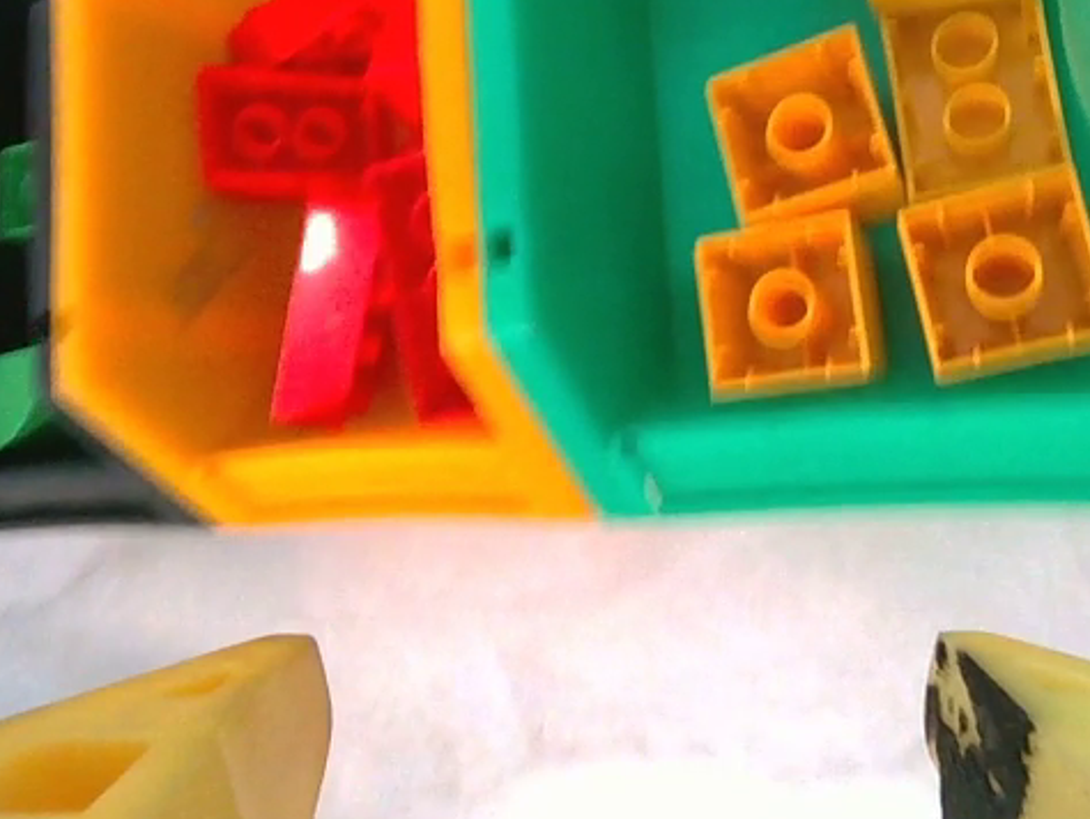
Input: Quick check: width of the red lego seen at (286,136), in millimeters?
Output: 35 millimeters.
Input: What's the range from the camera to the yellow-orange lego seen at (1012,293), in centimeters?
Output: 16.8 centimeters.
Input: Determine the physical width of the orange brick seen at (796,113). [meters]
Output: 0.033 meters.
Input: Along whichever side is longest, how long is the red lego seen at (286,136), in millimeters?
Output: 52 millimeters.
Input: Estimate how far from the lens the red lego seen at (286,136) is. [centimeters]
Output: 25.4 centimeters.
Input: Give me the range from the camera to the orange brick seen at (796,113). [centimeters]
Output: 18.5 centimeters.
